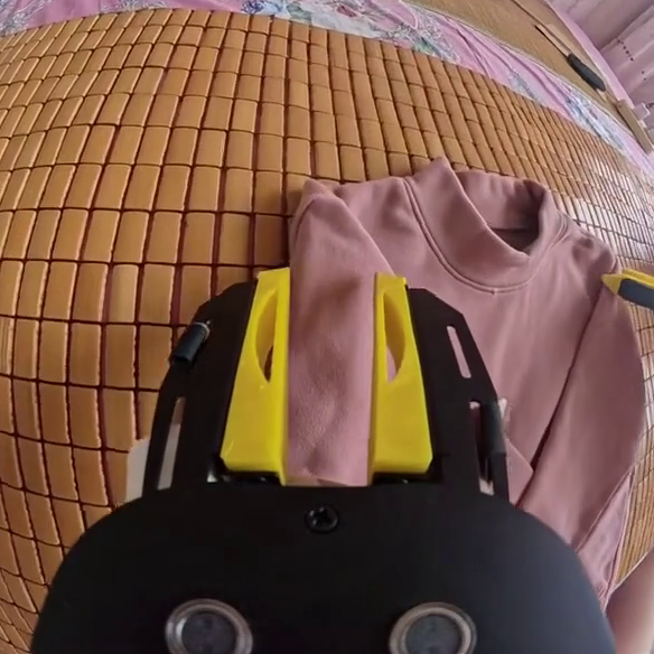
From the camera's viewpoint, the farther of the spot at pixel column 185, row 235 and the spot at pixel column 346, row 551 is the spot at pixel column 185, row 235.
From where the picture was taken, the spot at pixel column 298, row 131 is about 24 centimetres away.
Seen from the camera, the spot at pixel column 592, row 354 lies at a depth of 28 centimetres.
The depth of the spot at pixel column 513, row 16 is 48 centimetres.
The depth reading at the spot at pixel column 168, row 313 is 19 centimetres.
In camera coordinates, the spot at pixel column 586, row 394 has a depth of 27 centimetres.
